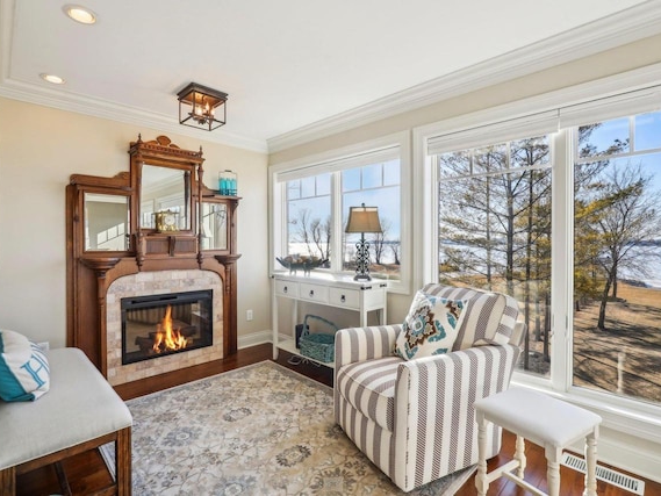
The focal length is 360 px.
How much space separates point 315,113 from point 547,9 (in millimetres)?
1952

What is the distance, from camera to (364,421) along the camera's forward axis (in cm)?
205

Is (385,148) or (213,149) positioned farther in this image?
(213,149)

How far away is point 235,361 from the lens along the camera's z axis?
3.67 metres

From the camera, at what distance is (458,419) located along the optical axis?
1.92 meters

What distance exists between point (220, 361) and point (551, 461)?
10.0 ft

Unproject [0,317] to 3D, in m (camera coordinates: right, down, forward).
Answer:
(-2.49, 0.52, 2.61)

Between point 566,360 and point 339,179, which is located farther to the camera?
point 339,179

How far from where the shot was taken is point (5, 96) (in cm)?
261

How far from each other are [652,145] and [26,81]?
416cm

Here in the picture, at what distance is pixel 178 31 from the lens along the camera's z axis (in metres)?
2.01

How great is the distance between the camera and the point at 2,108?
2617mm

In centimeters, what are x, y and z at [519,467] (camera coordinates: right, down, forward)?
(99, 115, 191)

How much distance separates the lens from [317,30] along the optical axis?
6.68ft

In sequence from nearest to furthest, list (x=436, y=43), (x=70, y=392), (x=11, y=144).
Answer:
(x=70, y=392)
(x=436, y=43)
(x=11, y=144)

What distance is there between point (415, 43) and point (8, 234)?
320 centimetres

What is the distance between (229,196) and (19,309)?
202 centimetres

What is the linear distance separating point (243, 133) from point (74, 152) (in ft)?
5.24

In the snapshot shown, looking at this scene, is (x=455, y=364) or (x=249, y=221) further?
(x=249, y=221)

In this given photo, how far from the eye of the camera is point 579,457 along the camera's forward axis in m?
2.13

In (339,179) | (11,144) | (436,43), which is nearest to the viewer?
(436,43)

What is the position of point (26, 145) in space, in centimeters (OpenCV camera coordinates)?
(-237, -80, 271)

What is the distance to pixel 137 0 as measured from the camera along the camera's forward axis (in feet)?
5.70
